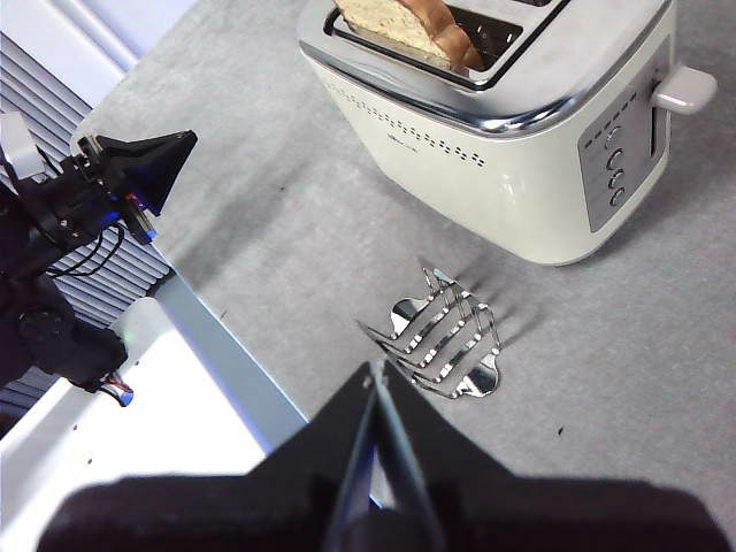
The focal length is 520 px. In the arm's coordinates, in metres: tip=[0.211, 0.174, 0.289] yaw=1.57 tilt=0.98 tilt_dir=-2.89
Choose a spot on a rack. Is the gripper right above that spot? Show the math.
Rack: pixel (443, 339)
Spot straight below the gripper: (523, 531)
Gap right in the image ≈ -0.043 m
Gap up in the image ≈ 0.142 m
Image right, in the arm's axes = (cos(yaw), sin(yaw)) = (cos(1.57), sin(1.57)) = (0.001, 1.000)
Image up, in the arm's axes = (-sin(yaw), cos(yaw)) = (-1.000, 0.001)
Move = gap right × image right + gap up × image up = -0.043 × (0.001, 1.000) + 0.142 × (-1.000, 0.001) = (-0.142, -0.043) m
Goal = tip + move = (0.211, 0.174) + (-0.142, -0.043) = (0.069, 0.131) m
Distance to move = √((-0.142)² + (-0.043)²) = 0.148 m
Lined up (within 0.02 m)? 0.148 ≥ 0.02, so no
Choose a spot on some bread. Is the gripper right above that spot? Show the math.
Bread: pixel (403, 24)
Spot straight below the gripper: (523, 531)
Gap right in the image ≈ -0.011 m
Gap up in the image ≈ 0.260 m
Image right, in the arm's axes = (cos(yaw), sin(yaw)) = (cos(1.57), sin(1.57)) = (0.001, 1.000)
Image up, in the arm's axes = (-sin(yaw), cos(yaw)) = (-1.000, 0.001)
Move = gap right × image right + gap up × image up = -0.011 × (0.001, 1.000) + 0.260 × (-1.000, 0.001) = (-0.260, -0.011) m
Goal = tip + move = (0.211, 0.174) + (-0.260, -0.011) = (-0.049, 0.163) m
Distance to move = √((-0.260)² + (-0.011)²) = 0.260 m
Lined up (within 0.02 m)? 0.260 ≥ 0.02, so no
